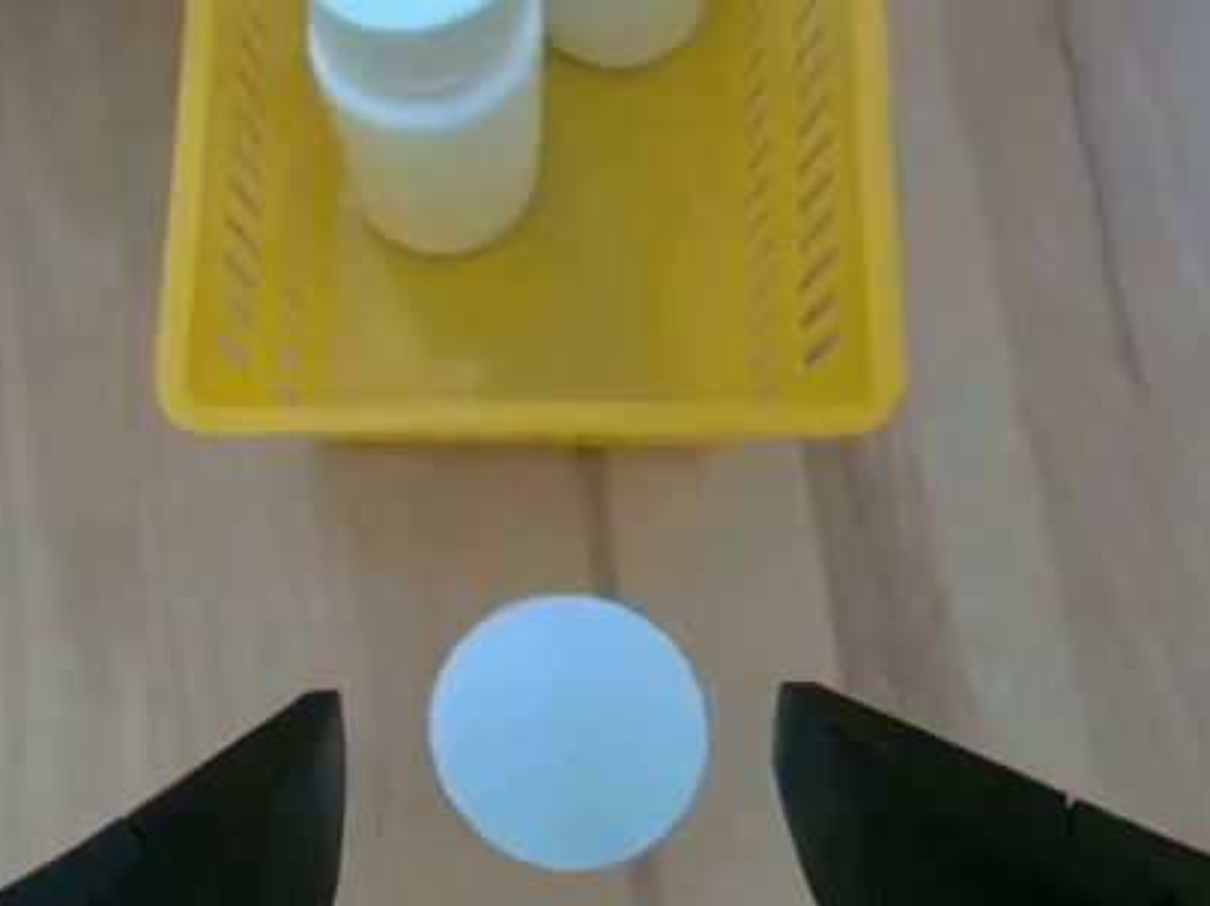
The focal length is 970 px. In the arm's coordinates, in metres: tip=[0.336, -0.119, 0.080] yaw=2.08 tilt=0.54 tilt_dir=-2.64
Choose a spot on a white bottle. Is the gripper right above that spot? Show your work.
White bottle: at (428, 64)
Going straight down, the gripper lands at: (543, 719)
Error right in the image ≈ -0.015 m
Error up in the image ≈ 0.101 m
Image right, in the arm's axes = (cos(yaw), sin(yaw)) = (cos(2.08), sin(2.08)) = (-0.487, 0.873)
Image up, in the arm's axes = (-sin(yaw), cos(yaw)) = (-0.873, -0.487)
Move = error right * image right + error up * image up = -0.015 * (-0.487, 0.873) + 0.101 * (-0.873, -0.487) = (-0.081, -0.062) m
New position = tip + move = (0.336, -0.119) + (-0.081, -0.062) = (0.255, -0.181) m
Length of the move = sqrt((-0.081)^2 + (-0.062)^2) = 0.102 m
Lined up (within 0.02 m)? 0.102 >= 0.02, so no
